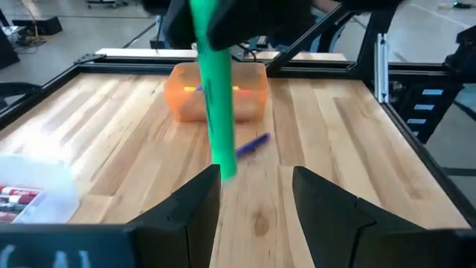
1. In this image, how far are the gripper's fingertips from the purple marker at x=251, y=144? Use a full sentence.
The purple marker at x=251, y=144 sits 289 millimeters from the gripper's fingertips.
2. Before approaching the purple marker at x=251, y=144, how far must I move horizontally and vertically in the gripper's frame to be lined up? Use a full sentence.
Move the gripper 9 millimeters to the right and 93 millimeters down.
